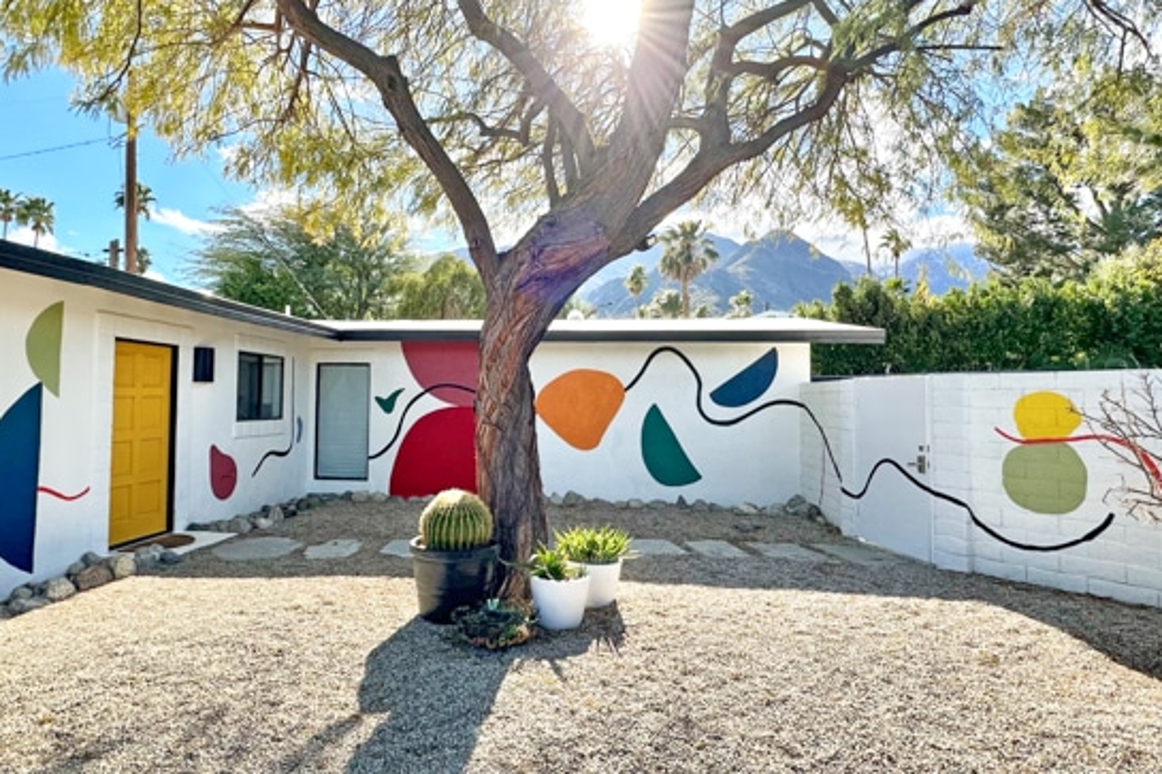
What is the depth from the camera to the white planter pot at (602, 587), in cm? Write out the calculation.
Edge pixels: (604, 563), (604, 607)
Physical span across the line of sight: about 29.4 cm
Span in pixels = 607 - 563 = 44 px
Focal length: about 670 px
Depth = focal length * physical span / span in pixels = 670 * 29.4 / 44 = 447.7 cm
